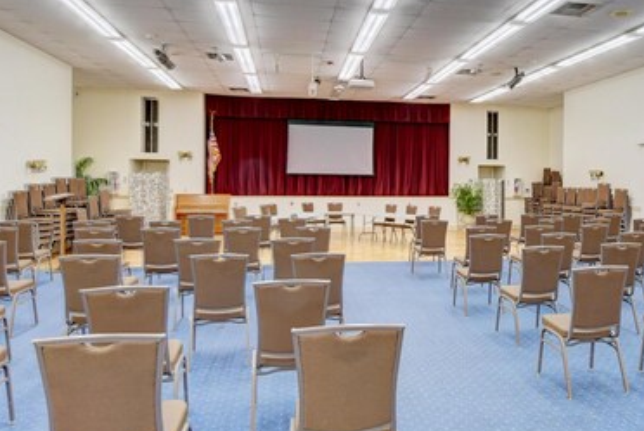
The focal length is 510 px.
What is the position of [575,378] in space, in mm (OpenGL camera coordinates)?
(2026, -1295, -3858)

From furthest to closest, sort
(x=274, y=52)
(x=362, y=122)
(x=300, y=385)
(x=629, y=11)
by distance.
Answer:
(x=362, y=122) > (x=274, y=52) > (x=629, y=11) > (x=300, y=385)

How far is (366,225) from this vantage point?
1637 centimetres

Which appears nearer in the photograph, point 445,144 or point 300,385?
point 300,385

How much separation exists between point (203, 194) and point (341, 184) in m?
4.16

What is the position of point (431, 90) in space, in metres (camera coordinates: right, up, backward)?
(3.05, 3.42, -13.49)

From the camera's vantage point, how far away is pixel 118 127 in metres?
14.9

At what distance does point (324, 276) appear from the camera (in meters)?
4.34

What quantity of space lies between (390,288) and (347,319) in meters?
1.67

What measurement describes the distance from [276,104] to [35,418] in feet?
42.3

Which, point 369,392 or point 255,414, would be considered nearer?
point 369,392

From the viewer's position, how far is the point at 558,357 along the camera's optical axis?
169 inches

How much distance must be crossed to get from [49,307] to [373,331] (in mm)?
5673

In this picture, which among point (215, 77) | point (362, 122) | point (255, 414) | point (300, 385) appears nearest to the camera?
point (300, 385)

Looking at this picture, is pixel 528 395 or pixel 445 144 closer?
pixel 528 395

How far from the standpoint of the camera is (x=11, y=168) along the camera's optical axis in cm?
1021

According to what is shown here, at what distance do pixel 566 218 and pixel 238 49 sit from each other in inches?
268

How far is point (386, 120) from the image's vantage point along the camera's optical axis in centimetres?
1600

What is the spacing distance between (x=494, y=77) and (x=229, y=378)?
9839 millimetres

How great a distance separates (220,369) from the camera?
4396mm

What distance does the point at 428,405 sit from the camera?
3533mm

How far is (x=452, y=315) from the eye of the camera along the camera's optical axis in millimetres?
5747

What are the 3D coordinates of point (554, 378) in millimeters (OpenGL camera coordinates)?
(1861, -1293, -3881)
